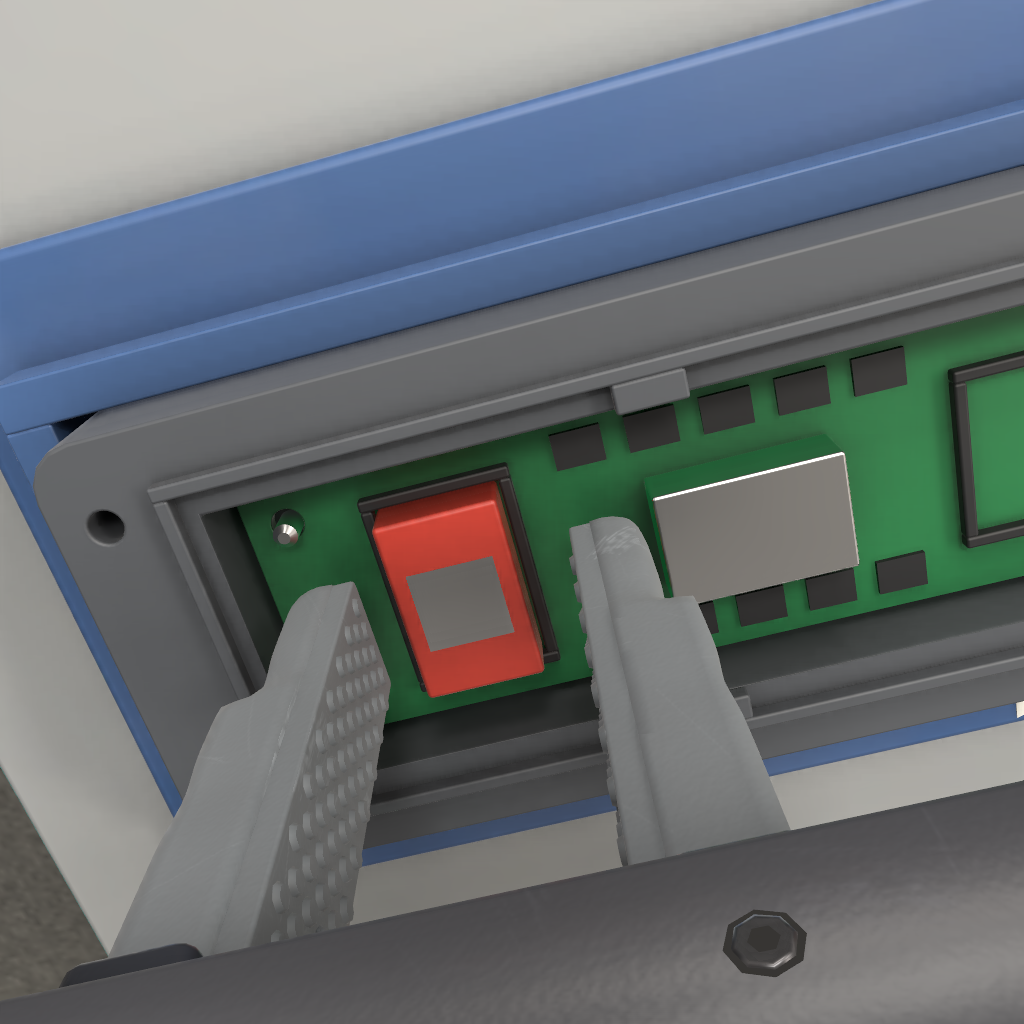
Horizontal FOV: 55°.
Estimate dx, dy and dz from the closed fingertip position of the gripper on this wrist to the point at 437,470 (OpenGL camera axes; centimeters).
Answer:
(-0.6, 2.2, -0.2)

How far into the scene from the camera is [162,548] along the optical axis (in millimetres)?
151

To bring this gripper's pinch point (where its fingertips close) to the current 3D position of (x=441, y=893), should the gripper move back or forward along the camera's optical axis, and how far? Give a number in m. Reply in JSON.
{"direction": "forward", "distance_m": 0.070}

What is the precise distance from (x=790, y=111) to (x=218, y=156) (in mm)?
93

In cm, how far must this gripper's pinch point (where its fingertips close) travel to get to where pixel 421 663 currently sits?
1.4

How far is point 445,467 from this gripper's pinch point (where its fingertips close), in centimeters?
2.3

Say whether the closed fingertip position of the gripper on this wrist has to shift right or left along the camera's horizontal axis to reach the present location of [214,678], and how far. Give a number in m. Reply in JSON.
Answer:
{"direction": "left", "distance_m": 0.043}

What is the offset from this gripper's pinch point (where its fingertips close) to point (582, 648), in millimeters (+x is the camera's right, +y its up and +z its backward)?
(18, -9, -16)

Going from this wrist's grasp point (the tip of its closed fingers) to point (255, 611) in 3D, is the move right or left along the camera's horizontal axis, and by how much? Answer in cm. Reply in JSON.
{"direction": "left", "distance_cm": 3.7}

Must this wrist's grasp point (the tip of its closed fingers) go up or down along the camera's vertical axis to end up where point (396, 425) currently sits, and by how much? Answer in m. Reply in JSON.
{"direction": "up", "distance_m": 0.028}

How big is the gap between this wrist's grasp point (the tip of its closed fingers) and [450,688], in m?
0.017

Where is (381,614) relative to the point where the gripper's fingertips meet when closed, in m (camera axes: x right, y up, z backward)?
(-0.017, -0.002, -0.012)

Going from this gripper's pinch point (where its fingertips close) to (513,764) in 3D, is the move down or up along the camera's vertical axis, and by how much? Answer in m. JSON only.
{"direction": "down", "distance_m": 0.028}

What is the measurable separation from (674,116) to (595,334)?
0.139ft

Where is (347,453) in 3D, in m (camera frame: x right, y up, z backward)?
(-0.024, 0.009, -0.142)

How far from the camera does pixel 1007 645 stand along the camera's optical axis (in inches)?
6.33

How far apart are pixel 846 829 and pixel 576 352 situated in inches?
3.50

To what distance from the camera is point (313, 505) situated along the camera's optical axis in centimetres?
15.9

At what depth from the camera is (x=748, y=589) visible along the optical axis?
15.7cm

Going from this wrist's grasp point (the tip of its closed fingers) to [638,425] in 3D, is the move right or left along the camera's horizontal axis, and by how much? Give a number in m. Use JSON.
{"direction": "right", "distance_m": 0.025}
